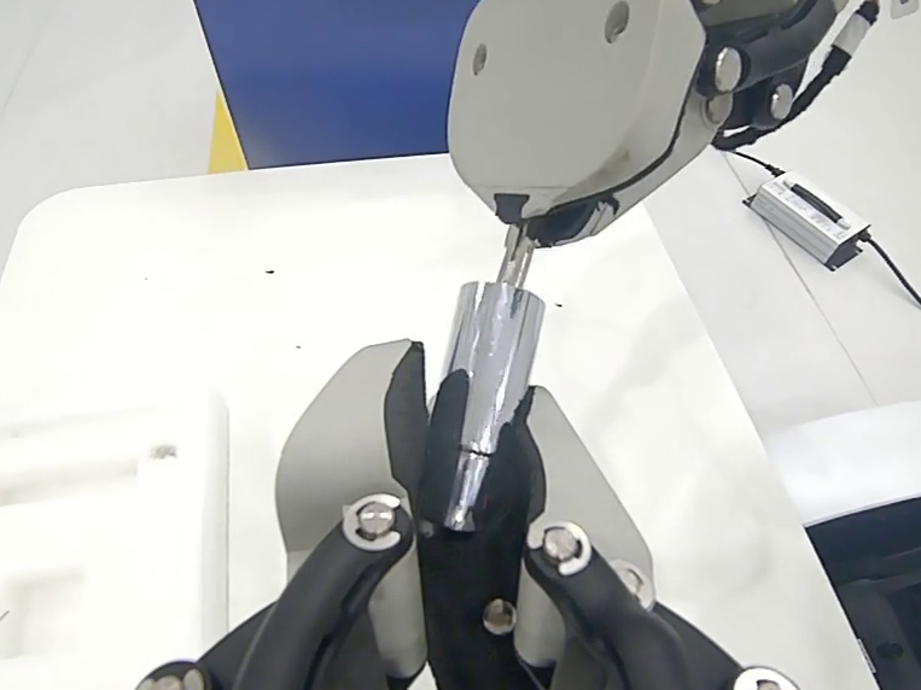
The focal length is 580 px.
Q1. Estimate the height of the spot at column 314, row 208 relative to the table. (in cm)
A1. 0.0 cm.

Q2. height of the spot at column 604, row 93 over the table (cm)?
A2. 32.8 cm.

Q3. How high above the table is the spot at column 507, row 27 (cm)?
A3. 32.5 cm.

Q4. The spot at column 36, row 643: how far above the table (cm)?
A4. 2.9 cm.

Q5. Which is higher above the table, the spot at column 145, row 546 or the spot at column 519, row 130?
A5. The spot at column 519, row 130.

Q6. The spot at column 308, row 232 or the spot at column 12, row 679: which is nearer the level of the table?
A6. The spot at column 308, row 232.

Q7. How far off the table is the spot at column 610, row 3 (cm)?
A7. 33.6 cm.

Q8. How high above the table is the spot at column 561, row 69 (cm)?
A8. 32.6 cm.

